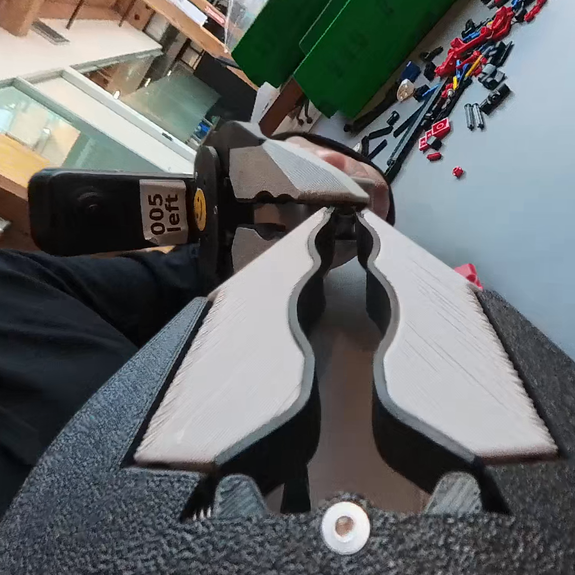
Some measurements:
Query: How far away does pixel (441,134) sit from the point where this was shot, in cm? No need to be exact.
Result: Depth: 34 centimetres.
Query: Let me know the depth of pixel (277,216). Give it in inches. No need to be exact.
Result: Maybe 10 inches.
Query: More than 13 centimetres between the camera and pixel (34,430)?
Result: Yes.
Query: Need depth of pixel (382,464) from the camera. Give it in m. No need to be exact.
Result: 0.23 metres.
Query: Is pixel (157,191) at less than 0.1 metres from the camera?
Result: No.
